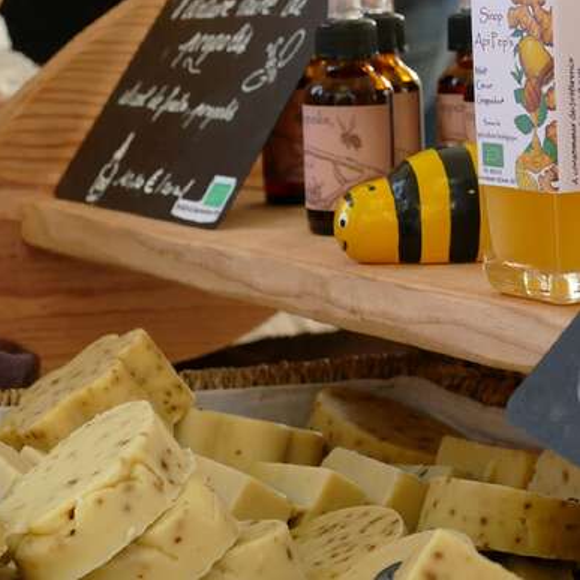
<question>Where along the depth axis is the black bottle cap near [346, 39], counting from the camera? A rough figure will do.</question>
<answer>35 inches</answer>
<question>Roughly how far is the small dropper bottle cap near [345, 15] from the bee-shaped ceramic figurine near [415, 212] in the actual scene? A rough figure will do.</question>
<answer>5 inches</answer>
